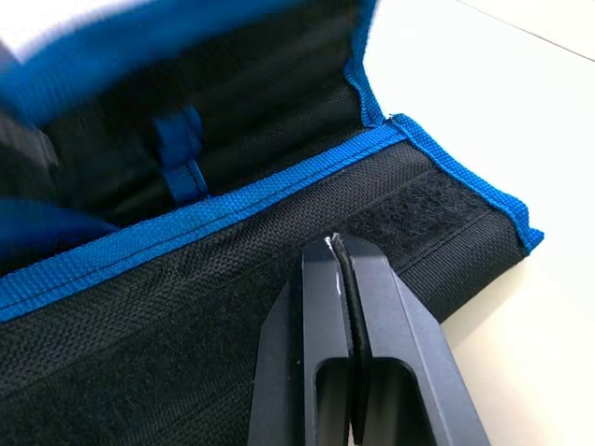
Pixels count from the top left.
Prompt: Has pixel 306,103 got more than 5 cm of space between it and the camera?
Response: Yes.

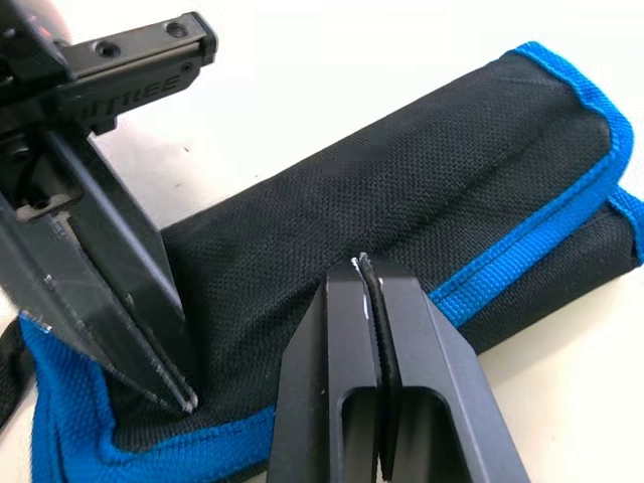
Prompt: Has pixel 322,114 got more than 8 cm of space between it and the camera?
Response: Yes.

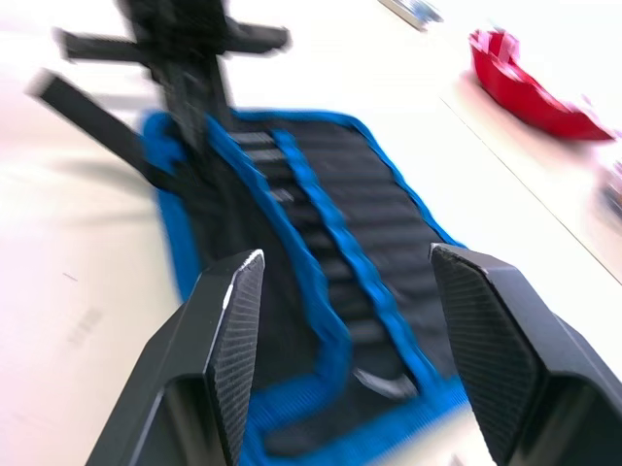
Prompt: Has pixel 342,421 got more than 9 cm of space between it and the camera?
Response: Yes.

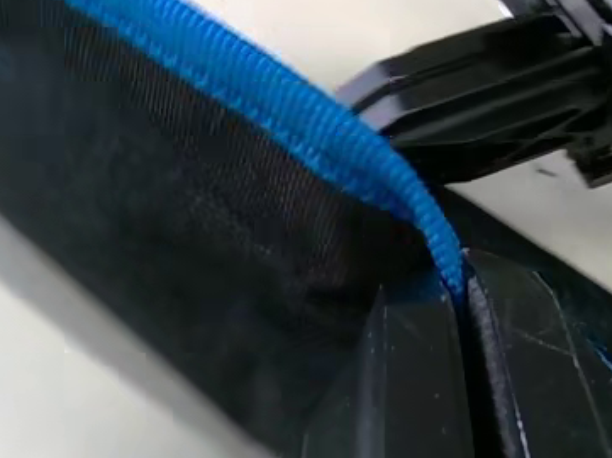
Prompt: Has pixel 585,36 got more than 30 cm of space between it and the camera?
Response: No.

